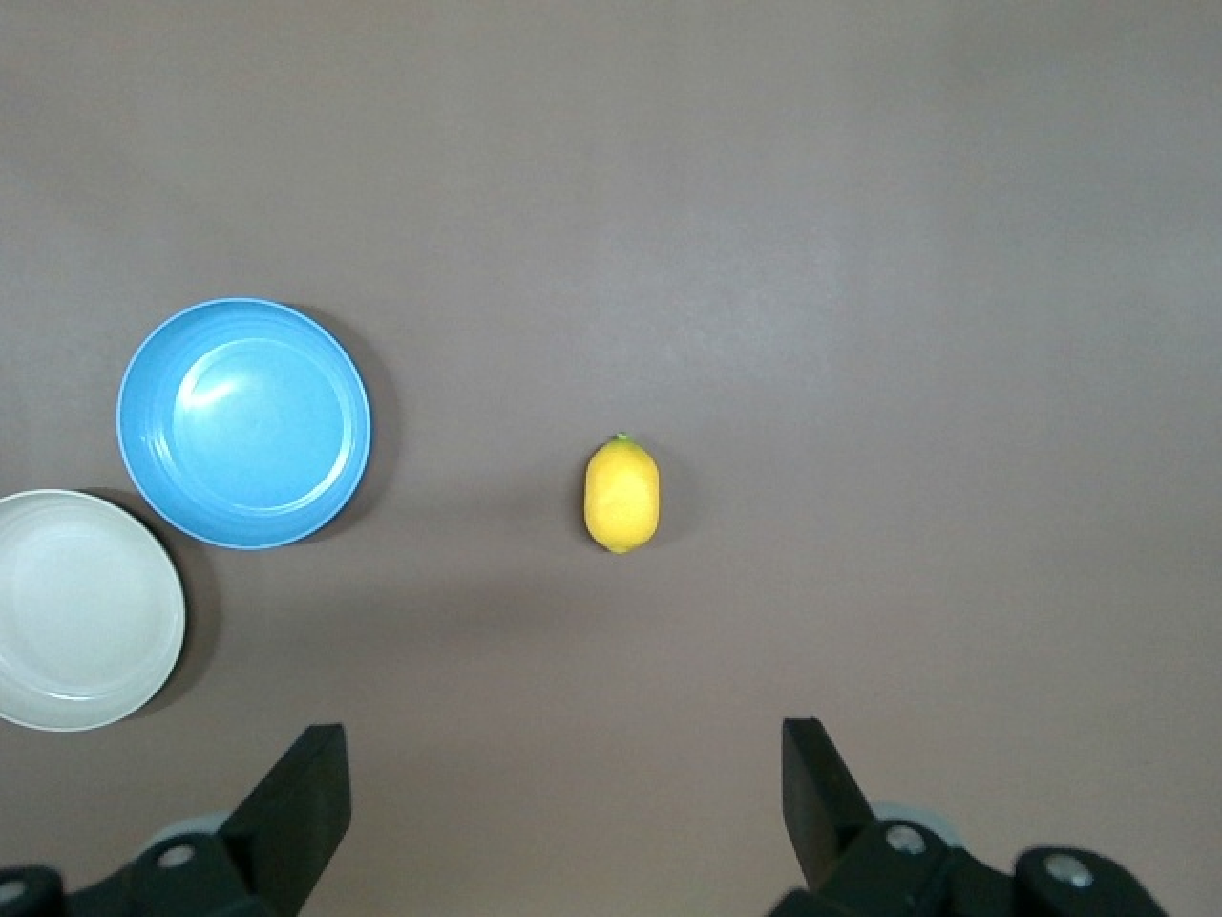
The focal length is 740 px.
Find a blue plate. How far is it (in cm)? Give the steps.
Position in the image: (243, 402)
Endpoints: (154, 332), (335, 513)
Size in the image = sqrt((335 - 154)**2 + (513 - 332)**2) = 256 px
Physical size ~ 19.6 cm
Depth = focal length * physical size / size in the image = 740 * 19.6 / 256 = 56.7 cm
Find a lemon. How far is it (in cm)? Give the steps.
Position in the image: (621, 472)
Endpoints: (622, 434), (622, 553)
Size in the image = 553 - 434 = 119 px
Physical size ~ 9.3 cm
Depth = focal length * physical size / size in the image = 740 * 9.3 / 119 = 57.8 cm
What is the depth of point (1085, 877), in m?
0.093
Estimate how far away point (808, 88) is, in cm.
58.8
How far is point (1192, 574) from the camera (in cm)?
63.3
